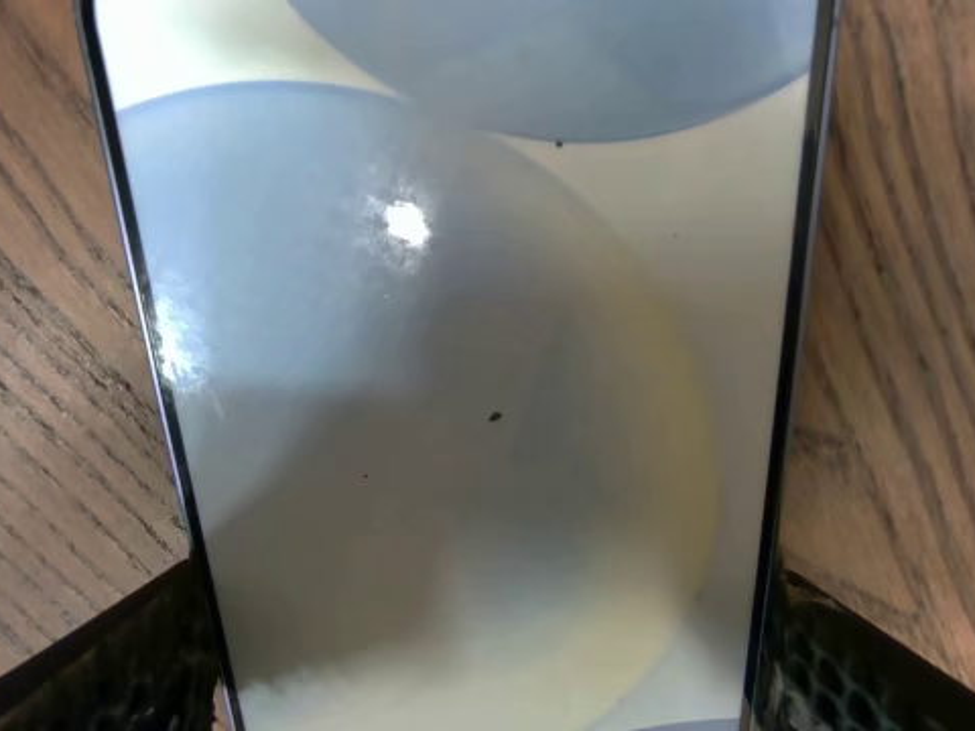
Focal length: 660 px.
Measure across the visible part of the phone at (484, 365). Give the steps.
True size ~ 7.3 cm
Endpoints: (153, 365), (795, 365)
Apparent size = 795 - 153 = 642 px
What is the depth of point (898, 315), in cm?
8.7
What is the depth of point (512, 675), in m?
0.09
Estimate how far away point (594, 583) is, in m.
0.08
